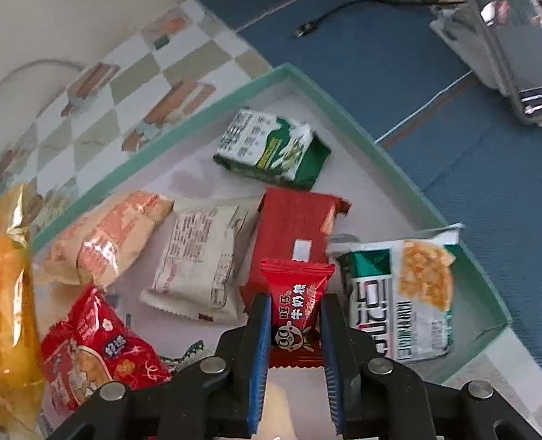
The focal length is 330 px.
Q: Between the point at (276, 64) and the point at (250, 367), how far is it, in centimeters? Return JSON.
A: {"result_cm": 27.0}
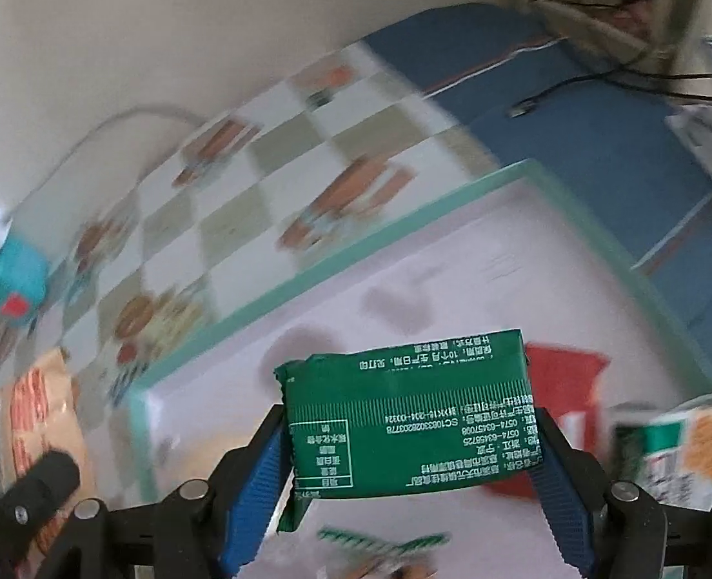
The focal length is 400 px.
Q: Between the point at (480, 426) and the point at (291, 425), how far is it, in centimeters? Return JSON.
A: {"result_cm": 5.0}
